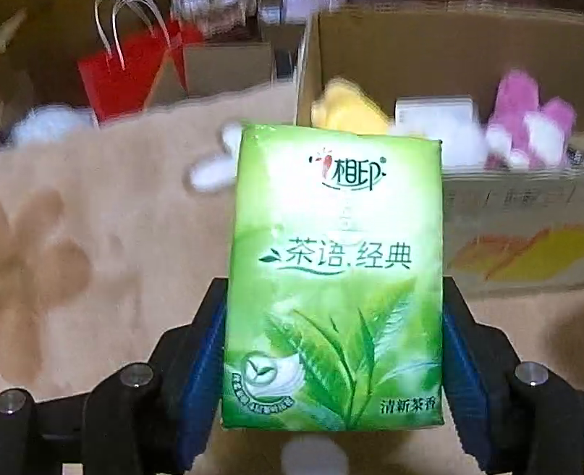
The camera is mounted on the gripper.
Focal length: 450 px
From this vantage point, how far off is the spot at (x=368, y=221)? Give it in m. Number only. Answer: 0.101
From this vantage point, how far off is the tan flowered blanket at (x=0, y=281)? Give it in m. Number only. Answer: 0.276
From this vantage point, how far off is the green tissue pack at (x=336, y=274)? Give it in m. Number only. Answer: 0.100
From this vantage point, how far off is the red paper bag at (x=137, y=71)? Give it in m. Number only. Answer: 0.708
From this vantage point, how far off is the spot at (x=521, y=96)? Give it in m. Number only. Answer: 0.254
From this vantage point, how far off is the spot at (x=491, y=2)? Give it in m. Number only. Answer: 1.421
